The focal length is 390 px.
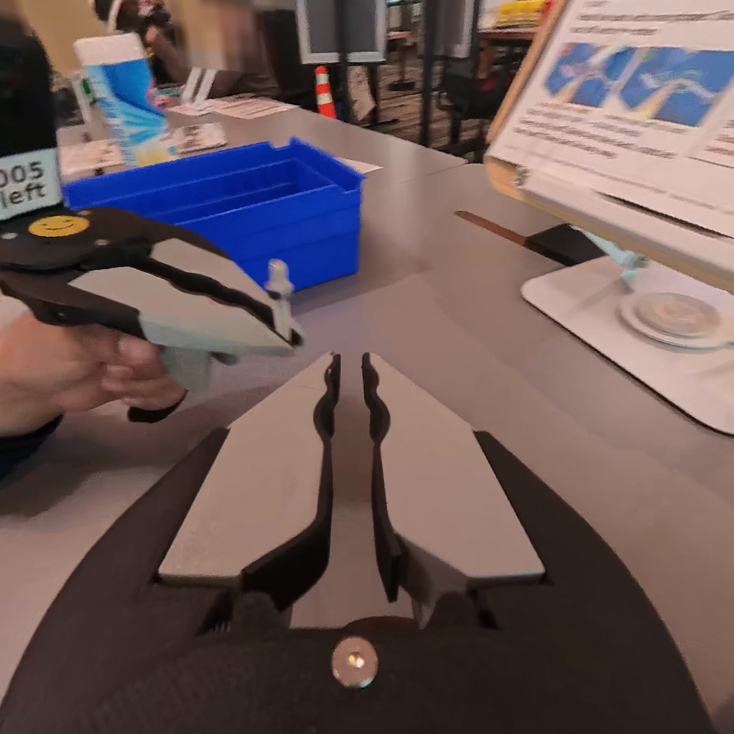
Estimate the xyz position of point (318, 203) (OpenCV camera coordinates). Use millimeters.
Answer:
(-46, -153, 378)

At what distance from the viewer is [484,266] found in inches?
17.86

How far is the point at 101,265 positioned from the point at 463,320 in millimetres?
292

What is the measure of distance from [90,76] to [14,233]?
0.539m

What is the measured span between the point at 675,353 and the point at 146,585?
0.389m

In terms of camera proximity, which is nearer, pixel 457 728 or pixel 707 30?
pixel 457 728

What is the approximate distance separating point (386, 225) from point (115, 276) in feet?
1.411

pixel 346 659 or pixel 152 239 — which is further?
pixel 152 239

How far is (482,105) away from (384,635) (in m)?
3.071

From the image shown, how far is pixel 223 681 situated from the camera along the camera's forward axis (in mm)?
45

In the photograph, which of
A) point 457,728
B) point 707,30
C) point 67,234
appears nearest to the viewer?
point 457,728

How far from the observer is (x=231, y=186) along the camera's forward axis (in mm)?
522

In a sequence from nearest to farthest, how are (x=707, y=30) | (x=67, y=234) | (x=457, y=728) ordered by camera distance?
(x=457, y=728) < (x=67, y=234) < (x=707, y=30)

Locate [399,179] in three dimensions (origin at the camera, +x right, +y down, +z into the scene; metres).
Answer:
(0.056, -0.317, 0.694)

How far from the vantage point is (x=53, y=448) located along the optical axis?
292 millimetres

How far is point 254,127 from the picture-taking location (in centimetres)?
108.0

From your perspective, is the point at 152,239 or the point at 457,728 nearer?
the point at 457,728

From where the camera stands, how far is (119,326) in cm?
16.9

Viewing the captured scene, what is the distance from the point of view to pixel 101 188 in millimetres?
460

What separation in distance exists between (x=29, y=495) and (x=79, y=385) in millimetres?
104

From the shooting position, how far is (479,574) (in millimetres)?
62

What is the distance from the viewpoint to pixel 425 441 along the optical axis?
9.2 centimetres

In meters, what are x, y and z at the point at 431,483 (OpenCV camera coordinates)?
(0.013, 0.024, 0.080)
